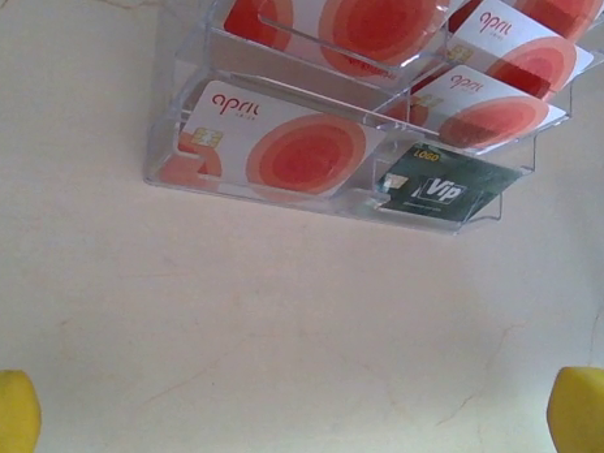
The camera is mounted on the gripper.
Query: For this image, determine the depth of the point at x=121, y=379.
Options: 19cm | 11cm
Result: 19cm
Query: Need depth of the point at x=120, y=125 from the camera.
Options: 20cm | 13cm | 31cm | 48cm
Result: 20cm
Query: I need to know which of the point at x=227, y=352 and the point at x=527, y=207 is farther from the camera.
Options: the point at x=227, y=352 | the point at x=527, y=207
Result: the point at x=527, y=207
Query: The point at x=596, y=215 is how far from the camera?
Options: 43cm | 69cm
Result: 43cm
